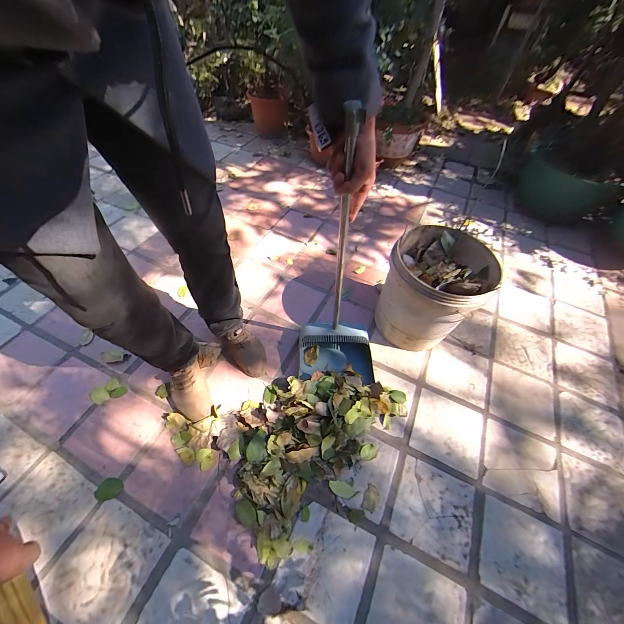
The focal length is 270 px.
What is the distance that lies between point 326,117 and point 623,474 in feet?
3.74

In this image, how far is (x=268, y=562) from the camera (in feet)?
2.00

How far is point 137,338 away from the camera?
0.56m

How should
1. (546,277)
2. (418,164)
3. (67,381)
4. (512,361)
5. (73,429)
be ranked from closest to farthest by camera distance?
(73,429) → (67,381) → (512,361) → (546,277) → (418,164)

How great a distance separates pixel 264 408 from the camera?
803mm

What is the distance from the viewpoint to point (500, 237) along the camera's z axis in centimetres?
138.4

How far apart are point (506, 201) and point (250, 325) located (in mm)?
1847

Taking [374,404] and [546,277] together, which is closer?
[374,404]

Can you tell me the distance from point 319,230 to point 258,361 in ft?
2.50

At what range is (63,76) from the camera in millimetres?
314

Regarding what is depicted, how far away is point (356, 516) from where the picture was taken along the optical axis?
674 mm

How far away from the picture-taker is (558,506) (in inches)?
27.08

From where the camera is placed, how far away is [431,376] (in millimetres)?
912

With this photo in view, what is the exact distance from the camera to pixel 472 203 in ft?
5.27

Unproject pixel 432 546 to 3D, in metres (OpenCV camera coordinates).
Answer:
(0.286, 0.556, 0.646)

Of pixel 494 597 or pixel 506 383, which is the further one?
pixel 506 383

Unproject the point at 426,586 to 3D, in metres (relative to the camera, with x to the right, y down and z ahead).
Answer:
(0.253, 0.606, 0.602)

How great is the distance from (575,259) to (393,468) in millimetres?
1181

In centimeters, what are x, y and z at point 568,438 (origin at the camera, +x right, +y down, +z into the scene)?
(73.5, 36.2, 78.2)

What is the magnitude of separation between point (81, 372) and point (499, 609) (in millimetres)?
1224

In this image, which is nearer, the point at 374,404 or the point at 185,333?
the point at 185,333

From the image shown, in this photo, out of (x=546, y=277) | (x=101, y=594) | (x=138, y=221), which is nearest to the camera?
(x=101, y=594)

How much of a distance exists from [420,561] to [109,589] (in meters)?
0.68
